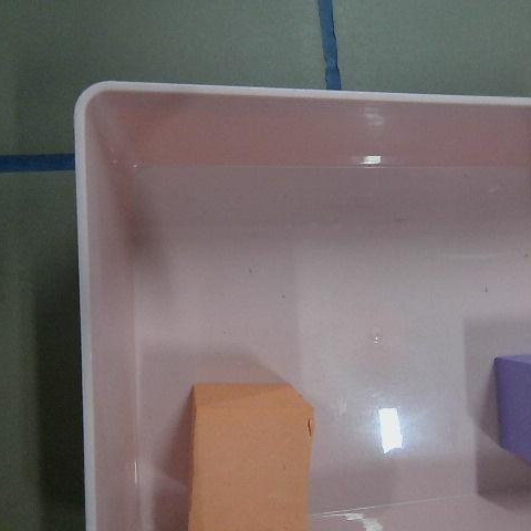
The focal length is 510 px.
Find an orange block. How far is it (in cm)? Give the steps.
Position in the image: (252, 430)
Edges: (192, 456), (308, 460)
Size in pixels = sqrt((308 - 192)**2 + (460 - 456)**2) = 116 px
Actual size ~ 5.9 cm
Distance = focal length * actual size / size in pixels = 510 * 5.9 / 116 = 25.9 cm
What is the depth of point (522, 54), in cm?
36.9
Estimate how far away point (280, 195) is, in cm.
32.7
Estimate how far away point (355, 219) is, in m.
0.34
